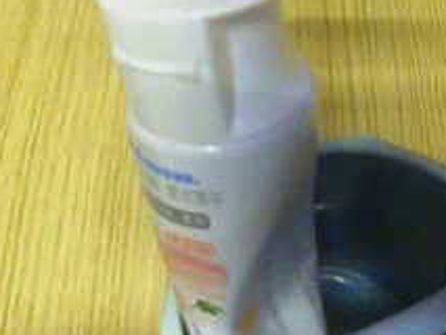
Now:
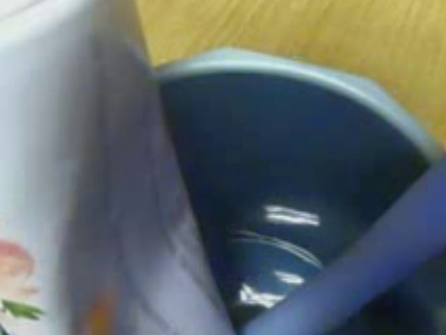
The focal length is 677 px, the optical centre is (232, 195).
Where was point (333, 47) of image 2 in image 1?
hidden
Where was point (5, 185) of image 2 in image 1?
moved
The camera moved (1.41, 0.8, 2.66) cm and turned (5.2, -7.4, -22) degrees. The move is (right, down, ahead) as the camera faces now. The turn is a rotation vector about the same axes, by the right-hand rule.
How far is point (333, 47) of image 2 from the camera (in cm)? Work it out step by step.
Same point in image 1: hidden, so can't triangulate
Depth by eye ~ 26.2 cm
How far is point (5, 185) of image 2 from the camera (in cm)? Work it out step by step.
Same point in image 1: it moved, so can't triangulate
Depth by eye ~ 6.6 cm
